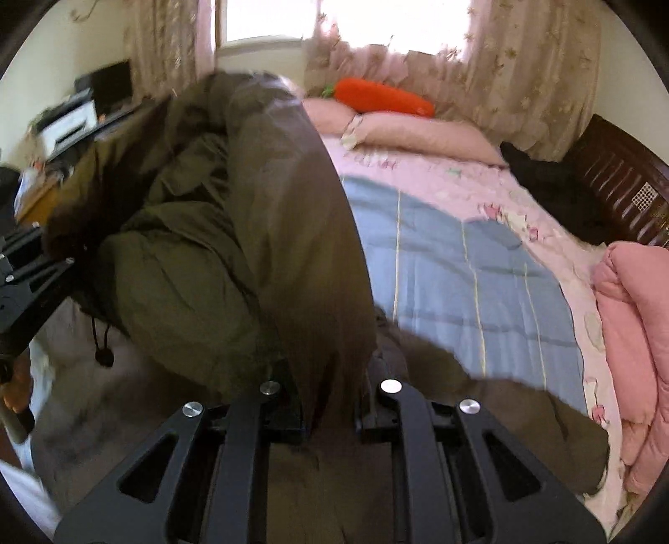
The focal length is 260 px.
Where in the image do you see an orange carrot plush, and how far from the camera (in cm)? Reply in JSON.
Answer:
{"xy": [385, 98], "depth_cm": 96.0}

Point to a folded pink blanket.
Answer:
(636, 318)

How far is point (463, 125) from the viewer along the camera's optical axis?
0.966 metres

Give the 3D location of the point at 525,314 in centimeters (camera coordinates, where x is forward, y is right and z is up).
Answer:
(38.2, 36.9, -8.1)

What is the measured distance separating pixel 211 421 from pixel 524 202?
978 mm

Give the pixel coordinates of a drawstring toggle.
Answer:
(103, 356)

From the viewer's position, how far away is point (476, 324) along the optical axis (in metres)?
0.371

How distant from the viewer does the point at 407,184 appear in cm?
67.4

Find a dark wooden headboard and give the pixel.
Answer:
(623, 176)

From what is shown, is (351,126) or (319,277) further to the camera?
(351,126)

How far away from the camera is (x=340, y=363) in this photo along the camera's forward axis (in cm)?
8.0

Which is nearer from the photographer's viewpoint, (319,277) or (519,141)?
(319,277)

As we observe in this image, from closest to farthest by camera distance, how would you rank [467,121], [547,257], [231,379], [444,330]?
[231,379] → [444,330] → [547,257] → [467,121]

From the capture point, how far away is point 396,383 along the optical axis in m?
0.079

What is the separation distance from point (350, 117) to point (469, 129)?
0.572 m

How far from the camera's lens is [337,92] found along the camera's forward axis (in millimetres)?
997

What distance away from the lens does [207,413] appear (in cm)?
6.3

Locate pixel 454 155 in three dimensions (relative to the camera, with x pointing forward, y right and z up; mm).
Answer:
(855, 484, 459)

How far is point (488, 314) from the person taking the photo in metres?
0.384

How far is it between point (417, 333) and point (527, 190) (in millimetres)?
815

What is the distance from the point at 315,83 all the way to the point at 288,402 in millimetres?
1393
